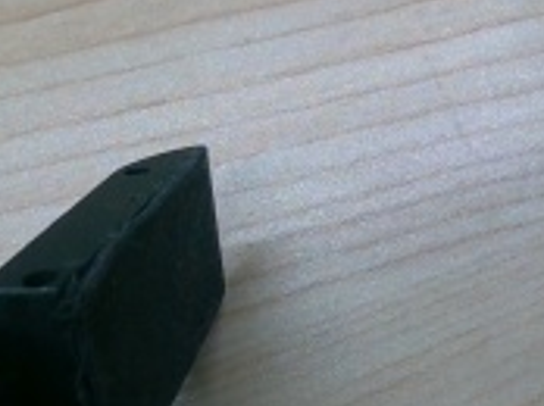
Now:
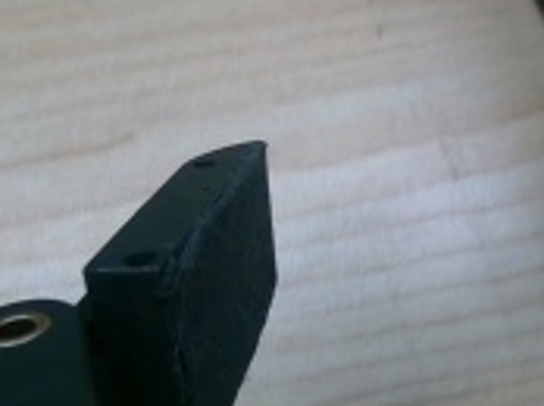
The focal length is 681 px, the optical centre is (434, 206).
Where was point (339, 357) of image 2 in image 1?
[371, 143]
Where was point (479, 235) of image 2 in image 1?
[531, 3]
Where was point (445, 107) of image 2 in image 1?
out of view
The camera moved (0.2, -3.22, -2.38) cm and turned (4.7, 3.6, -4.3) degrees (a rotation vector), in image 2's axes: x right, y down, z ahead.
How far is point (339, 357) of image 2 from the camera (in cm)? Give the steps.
In image 1: (371, 143)
Lens distortion: small
Without the rotation = (371, 143) rotated by (-4.7, -3.6, 4.3) degrees = (331, 193)
Parallax in y = 193 - 357 = -164 px
Pixels from centre = 193 - 206 = -13 px
Depth = (focal length · move down - pixels from centre · move ahead) / parallax = (681 · (-3.22) - (-13) · (-2.38)) / (-164) = (-2192.82 - 30.94) / (-164) = -2223.76 / (-164) = 13.6 cm
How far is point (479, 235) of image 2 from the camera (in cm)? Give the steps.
In image 1: (531, 3)
Lens distortion: small
Without the rotation = (531, 3) rotated by (-4.7, -3.6, 4.3) degrees = (499, 70)
Parallax in y = 70 - 235 = -165 px
Pixels from centre = 70 - 206 = -136 px
Depth = (focal length · move down - pixels from centre · move ahead) / parallax = (681 · (-3.22) - (-136) · (-2.38)) / (-165) = (-2192.82 - 323.68) / (-165) = -2516.5 / (-165) = 15.3 cm
